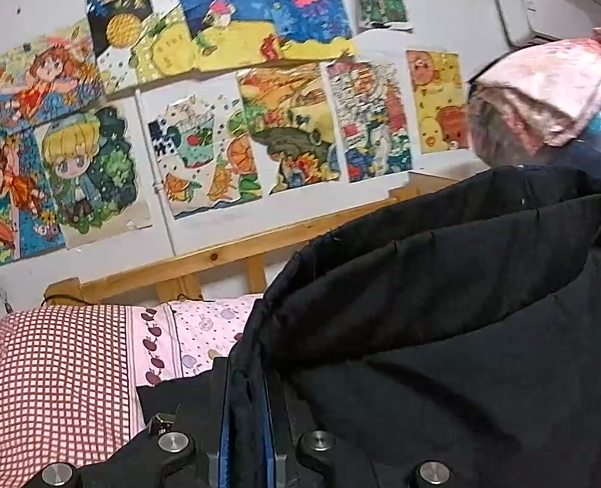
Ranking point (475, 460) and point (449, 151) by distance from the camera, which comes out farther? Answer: point (449, 151)
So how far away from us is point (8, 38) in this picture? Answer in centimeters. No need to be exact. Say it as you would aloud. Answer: sixty-eight centimetres
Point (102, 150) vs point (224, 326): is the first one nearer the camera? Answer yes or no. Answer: no
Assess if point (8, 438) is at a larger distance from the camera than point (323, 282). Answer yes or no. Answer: yes
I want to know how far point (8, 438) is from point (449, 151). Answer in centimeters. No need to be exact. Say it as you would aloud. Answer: one hundred forty-three centimetres
